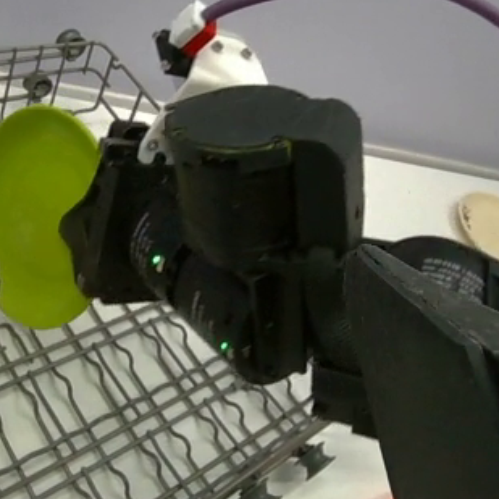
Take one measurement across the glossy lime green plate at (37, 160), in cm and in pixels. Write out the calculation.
Actual size ≈ 14.8 cm
Opposite edges: (24, 323), (38, 105)
Size in pixels = √((38 − 24)² + (323 − 105)²) = 218 px
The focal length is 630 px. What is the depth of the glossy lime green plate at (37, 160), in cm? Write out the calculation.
Distance = focal length × actual size / size in pixels = 630 × 14.8 / 218 = 42.8 cm
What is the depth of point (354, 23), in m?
0.75
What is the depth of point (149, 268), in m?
0.30
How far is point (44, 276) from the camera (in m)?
0.43
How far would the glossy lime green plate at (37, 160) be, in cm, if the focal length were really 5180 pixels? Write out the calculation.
Distance = focal length × actual size / size in pixels = 5180 × 14.8 / 218 = 351.7 cm
